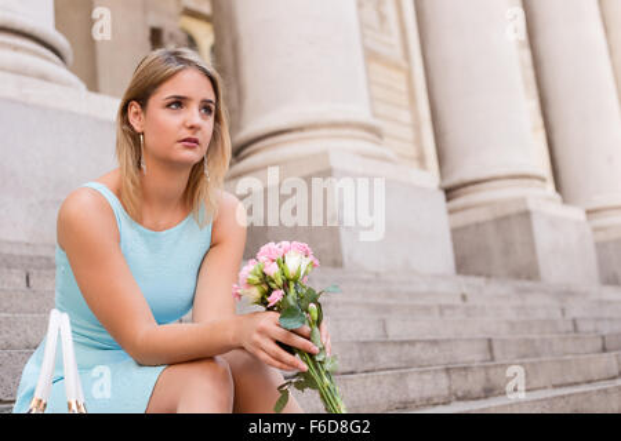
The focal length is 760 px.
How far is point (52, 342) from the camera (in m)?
2.21
